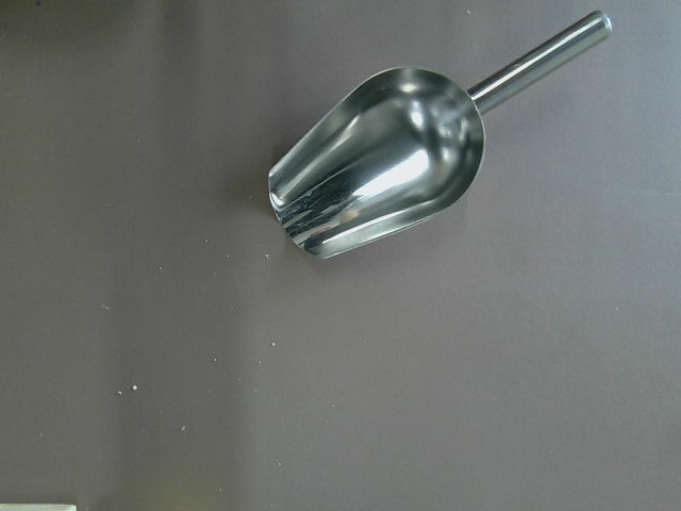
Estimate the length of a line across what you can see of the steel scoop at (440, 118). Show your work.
Actual span ≈ 8.1 cm
Edges: (400, 67), (479, 166)
Span in pixels = √((479 - 400)² + (166 - 67)²) = 127 px
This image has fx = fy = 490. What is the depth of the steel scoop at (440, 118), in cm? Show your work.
Distance = focal length × actual span / span in pixels = 490 × 8.1 / 127 = 31.3 cm
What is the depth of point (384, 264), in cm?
35.2
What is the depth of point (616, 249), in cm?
35.8
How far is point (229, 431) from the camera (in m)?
0.351
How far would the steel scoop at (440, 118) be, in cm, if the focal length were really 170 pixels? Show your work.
Distance = focal length × actual span / span in pixels = 170 × 8.1 / 127 = 10.8 cm
